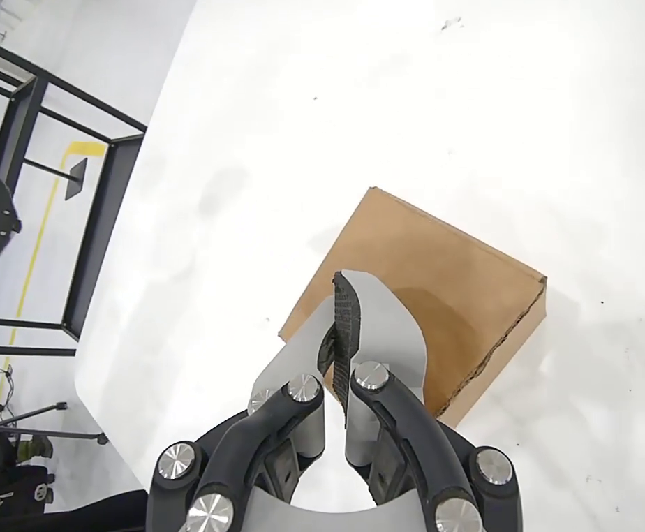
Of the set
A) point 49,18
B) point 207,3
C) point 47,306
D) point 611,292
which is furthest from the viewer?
point 49,18

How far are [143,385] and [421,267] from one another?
33.2cm

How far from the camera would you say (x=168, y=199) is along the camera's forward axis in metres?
0.39

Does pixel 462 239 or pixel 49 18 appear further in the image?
pixel 49 18

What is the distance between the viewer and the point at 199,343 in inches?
12.23

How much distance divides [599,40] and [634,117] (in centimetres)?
5.4

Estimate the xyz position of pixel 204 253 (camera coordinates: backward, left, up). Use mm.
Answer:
(-334, 114, 11)

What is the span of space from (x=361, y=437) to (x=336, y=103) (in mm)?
262

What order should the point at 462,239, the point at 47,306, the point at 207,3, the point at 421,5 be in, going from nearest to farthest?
1. the point at 462,239
2. the point at 421,5
3. the point at 207,3
4. the point at 47,306

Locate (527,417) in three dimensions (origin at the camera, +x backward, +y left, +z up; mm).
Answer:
(-155, -103, -77)

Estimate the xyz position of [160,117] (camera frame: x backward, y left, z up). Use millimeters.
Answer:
(-445, 202, 183)

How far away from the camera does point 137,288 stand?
1.270 feet

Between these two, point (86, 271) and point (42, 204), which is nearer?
point (86, 271)

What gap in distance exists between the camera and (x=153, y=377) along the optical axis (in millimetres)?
338

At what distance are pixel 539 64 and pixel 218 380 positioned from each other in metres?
0.32

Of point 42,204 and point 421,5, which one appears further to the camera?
point 42,204

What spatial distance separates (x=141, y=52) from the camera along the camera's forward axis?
6.853ft

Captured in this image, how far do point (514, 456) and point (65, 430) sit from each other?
2259mm

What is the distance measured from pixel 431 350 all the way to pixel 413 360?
0.090 ft

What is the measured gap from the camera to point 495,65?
0.21m

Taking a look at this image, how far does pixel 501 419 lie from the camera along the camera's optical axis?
0.529 feet

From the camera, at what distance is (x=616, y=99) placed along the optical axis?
0.534 feet

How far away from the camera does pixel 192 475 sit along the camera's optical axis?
6.9 cm
